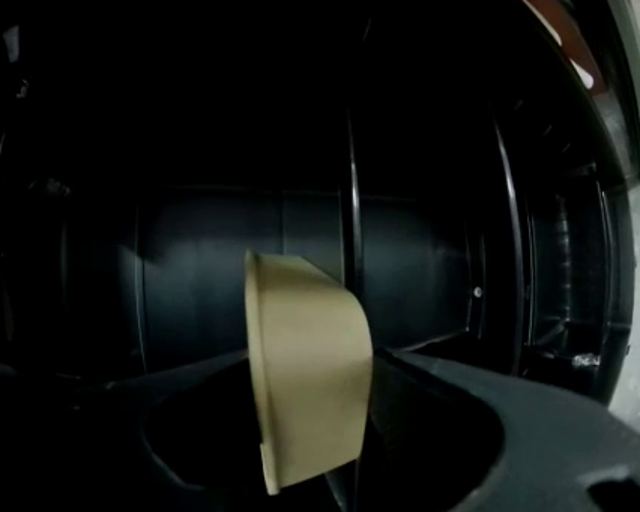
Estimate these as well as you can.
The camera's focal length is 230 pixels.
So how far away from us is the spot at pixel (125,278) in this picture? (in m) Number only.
0.253
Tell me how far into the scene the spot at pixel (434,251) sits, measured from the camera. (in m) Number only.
0.405
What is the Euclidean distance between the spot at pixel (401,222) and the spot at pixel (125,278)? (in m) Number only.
0.436
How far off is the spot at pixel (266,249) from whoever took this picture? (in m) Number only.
0.311
